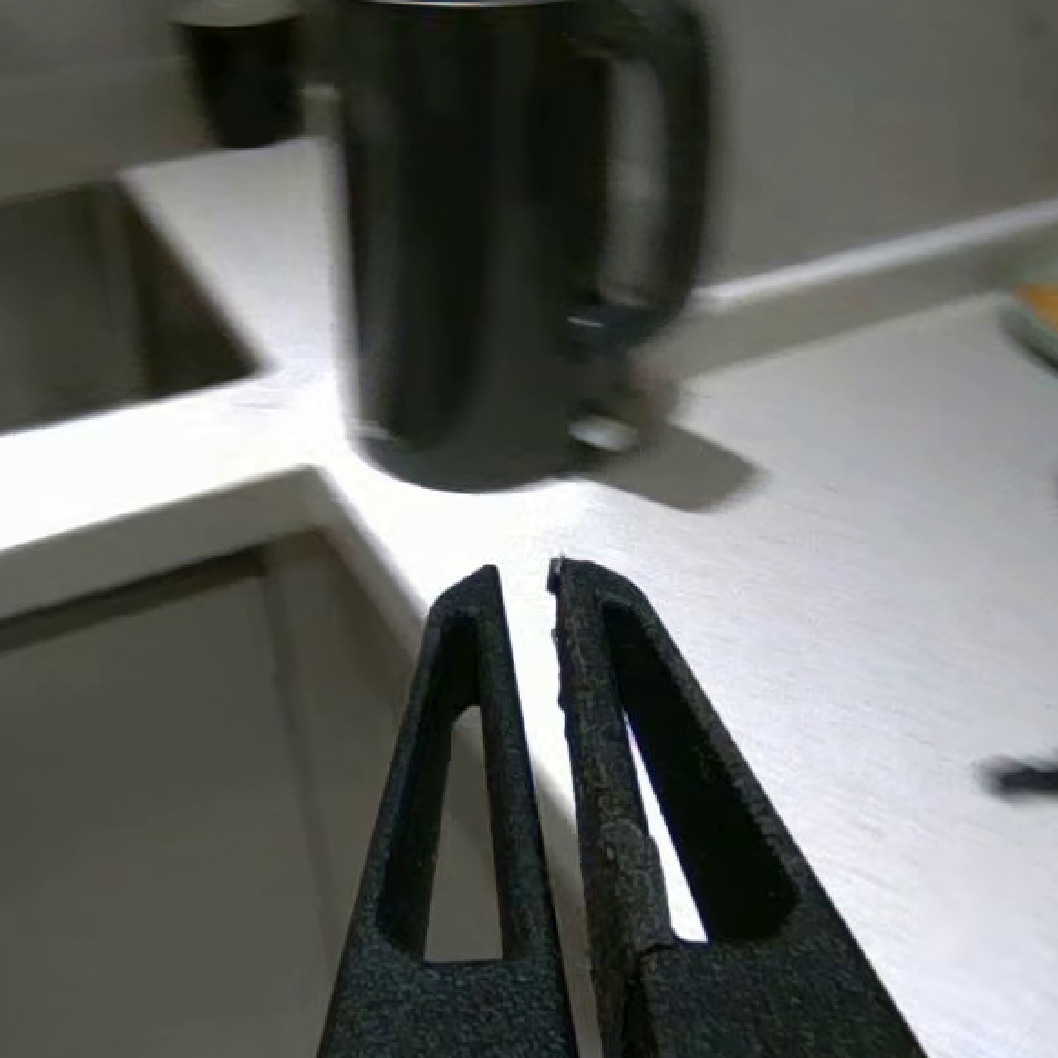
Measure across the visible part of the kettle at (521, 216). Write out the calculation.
Actual size ≈ 16.0 cm
Opposite edges: (346, 236), (707, 197)
Size in the image = √((707 − 346)² + (236 − 197)²) = 363 px
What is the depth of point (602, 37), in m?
0.459
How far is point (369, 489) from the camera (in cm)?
58.3
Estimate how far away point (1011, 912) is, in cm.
38.9
